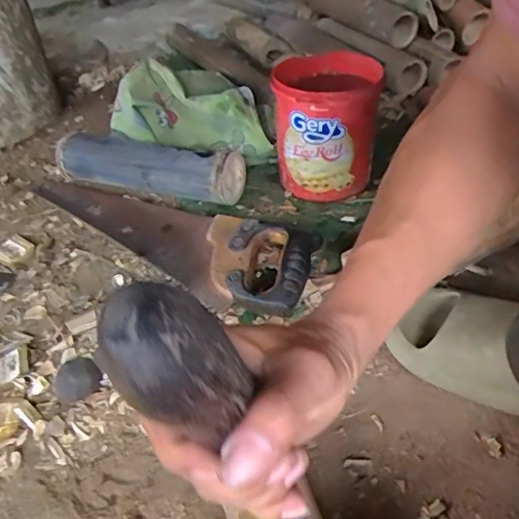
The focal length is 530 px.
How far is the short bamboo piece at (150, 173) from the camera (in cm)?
77.4
